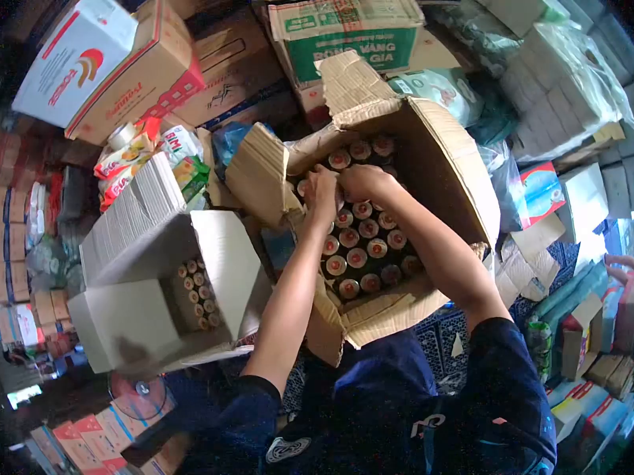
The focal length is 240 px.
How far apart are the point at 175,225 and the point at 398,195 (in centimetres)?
76.6

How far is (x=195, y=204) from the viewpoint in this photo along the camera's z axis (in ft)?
2.380

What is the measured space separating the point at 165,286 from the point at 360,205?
0.734 metres

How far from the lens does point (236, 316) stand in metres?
0.397

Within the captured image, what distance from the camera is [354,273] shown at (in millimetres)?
566

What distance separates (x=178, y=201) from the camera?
407 mm

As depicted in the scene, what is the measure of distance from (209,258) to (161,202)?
0.157 m

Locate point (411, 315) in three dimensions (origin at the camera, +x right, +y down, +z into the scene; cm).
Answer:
(17.2, 14.1, 40.1)

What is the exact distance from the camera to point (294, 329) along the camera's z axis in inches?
13.39

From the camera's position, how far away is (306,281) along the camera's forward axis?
0.362 m

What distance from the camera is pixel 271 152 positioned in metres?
0.389

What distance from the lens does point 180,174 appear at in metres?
0.659

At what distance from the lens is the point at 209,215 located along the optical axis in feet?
1.383

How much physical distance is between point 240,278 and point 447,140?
452 mm

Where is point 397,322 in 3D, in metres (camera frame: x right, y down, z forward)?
(0.144, 0.152, 0.400)

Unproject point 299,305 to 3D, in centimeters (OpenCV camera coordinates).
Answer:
(-2.6, 10.1, 35.1)
